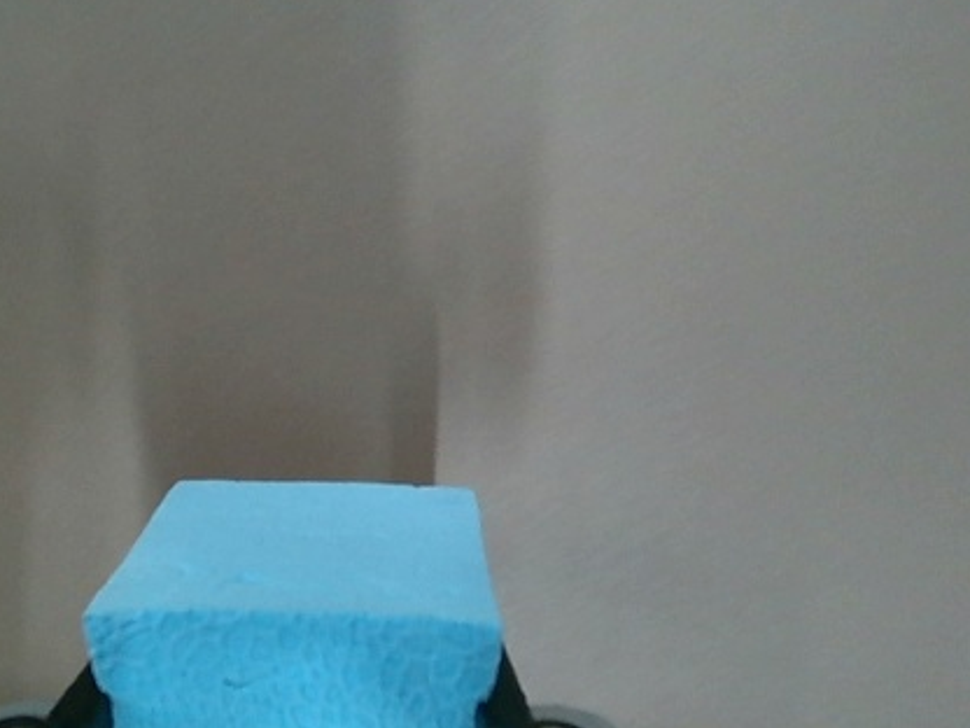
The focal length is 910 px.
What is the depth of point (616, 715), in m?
0.220
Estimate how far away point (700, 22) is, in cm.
19.6
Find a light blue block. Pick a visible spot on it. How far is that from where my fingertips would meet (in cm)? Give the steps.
Where the fingertips would meet: at (307, 692), depth ≈ 16.4 cm
Light blue block: at (297, 638), depth ≈ 12.7 cm
Forward = object depth - fingertip depth = 12.7 - 16.4 = -3.7 cm
Right of the fingertips ≈ 0.1 cm
Down from the fingertips ≈ -2.2 cm
Distance = sqrt(forward^2 + right^2 + down^2) = sqrt((-3.7)^2 + 0.1^2 + (-2.2)^2) = 4.3 cm
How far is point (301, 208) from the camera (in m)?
0.205
